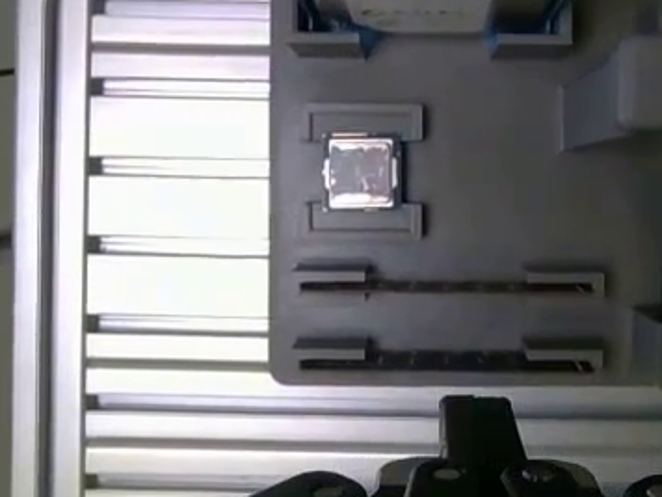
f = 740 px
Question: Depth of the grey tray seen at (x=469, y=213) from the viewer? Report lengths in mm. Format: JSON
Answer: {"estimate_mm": 352}

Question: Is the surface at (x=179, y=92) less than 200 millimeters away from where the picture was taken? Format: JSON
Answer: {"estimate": false}

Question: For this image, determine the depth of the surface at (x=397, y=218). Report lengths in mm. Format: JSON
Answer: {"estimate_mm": 349}

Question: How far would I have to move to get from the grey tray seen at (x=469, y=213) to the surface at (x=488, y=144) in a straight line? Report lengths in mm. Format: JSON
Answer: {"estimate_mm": 35}

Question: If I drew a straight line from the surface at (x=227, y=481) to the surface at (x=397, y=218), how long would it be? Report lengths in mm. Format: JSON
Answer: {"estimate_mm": 159}

